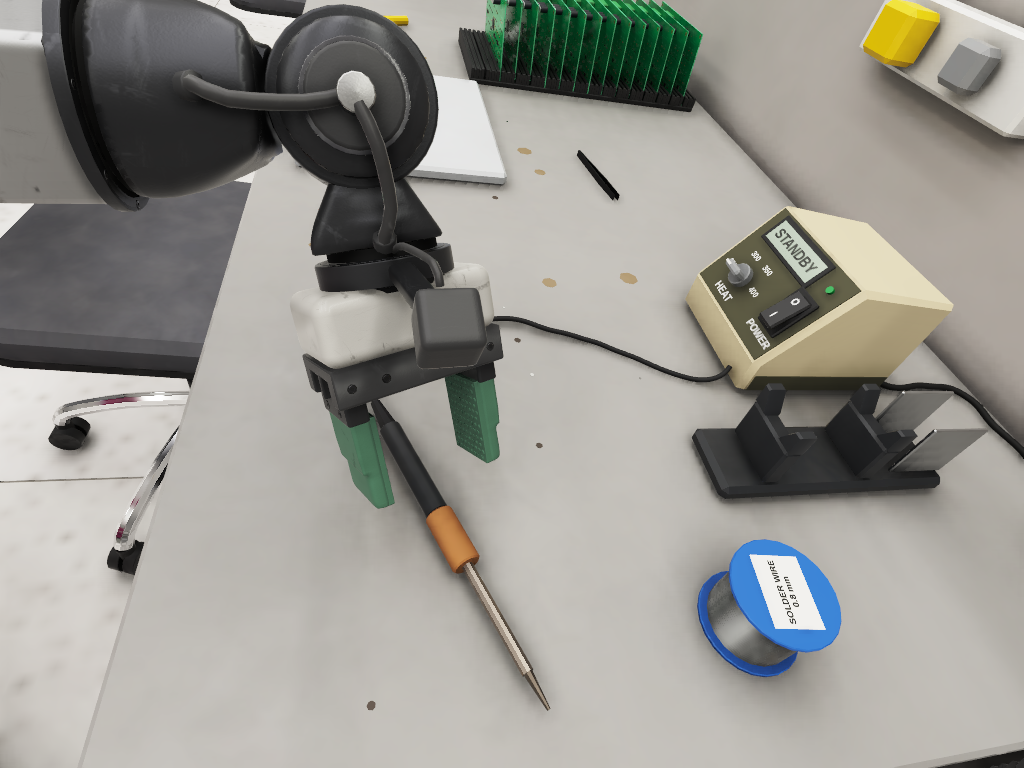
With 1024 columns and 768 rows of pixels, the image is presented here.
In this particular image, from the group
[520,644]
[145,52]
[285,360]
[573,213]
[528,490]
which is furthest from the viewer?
[573,213]

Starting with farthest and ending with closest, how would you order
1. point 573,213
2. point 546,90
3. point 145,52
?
point 546,90, point 573,213, point 145,52

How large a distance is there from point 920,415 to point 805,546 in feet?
0.544

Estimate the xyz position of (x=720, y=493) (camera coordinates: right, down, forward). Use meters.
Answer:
(0.151, 0.079, 0.404)

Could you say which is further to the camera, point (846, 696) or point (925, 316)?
point (925, 316)

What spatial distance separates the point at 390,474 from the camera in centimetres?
37.3

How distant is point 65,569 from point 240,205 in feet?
2.330

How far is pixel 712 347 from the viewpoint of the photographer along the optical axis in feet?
1.742

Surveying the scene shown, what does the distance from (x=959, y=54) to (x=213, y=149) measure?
65.5cm

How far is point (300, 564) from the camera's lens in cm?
32.1

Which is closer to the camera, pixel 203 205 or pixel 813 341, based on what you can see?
pixel 813 341

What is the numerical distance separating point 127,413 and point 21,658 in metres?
0.504

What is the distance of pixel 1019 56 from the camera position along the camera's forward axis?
0.498 metres

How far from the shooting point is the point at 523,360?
0.472m

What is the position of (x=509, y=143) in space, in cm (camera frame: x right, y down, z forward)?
(-0.3, -32.9, 76.2)

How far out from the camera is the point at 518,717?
28.8cm

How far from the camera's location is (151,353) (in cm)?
71.6

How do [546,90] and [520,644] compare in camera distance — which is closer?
[520,644]

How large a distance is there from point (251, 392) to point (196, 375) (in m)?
0.043

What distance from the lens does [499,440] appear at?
1.341ft

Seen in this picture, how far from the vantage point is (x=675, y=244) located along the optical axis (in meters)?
0.654

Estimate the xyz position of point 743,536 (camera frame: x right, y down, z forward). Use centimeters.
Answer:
(16.2, 10.7, 38.9)

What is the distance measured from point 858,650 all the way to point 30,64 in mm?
499
